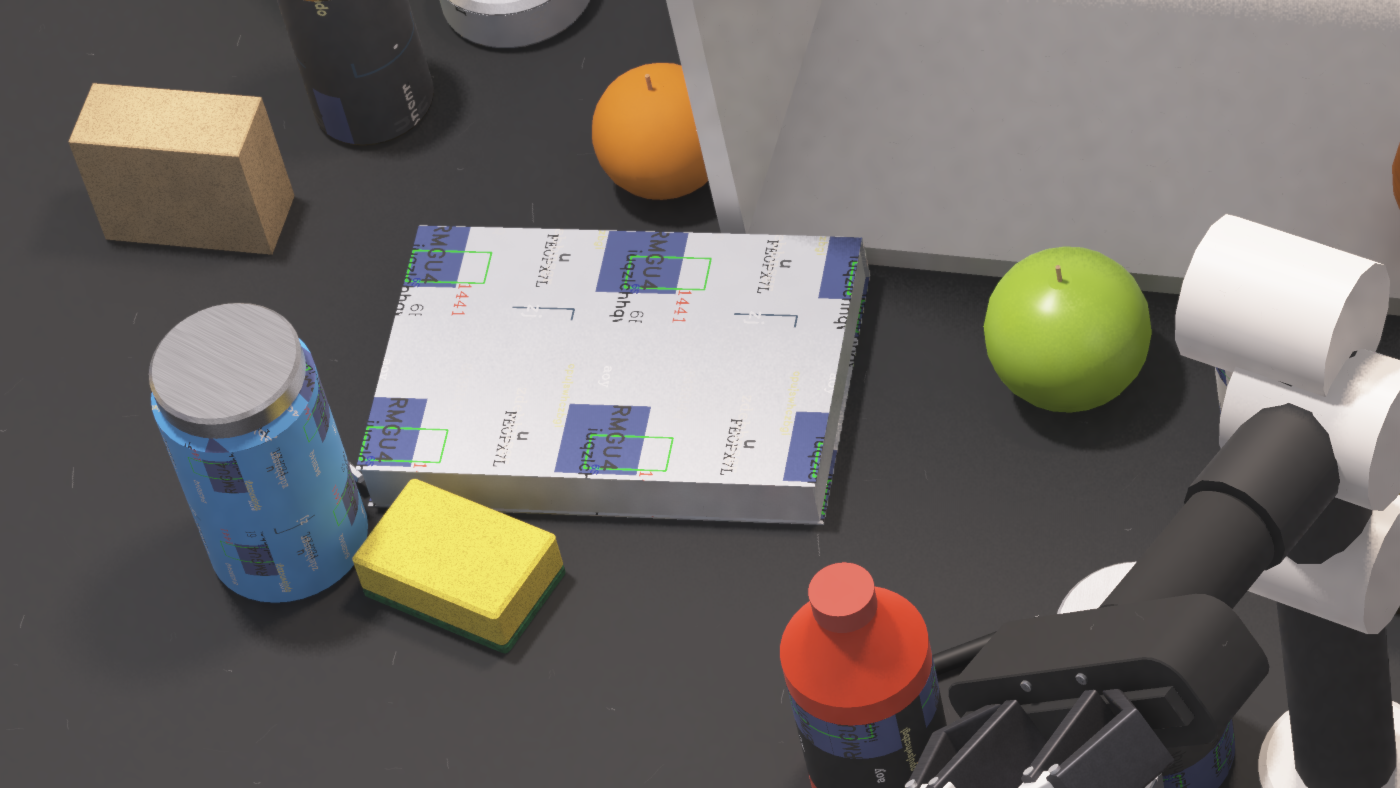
depth reading for the book at pixel (620,372):
2.49m
viewer distance to the bottle at pixel (860,681):
2.25m
range to the jar at pixel (257,452):
2.38m
the sponge at pixel (459,565) depth from viewpoint:
2.43m
point (992,19) distance to camera:
2.63m
sensor-to-point (910,756) distance:
2.30m
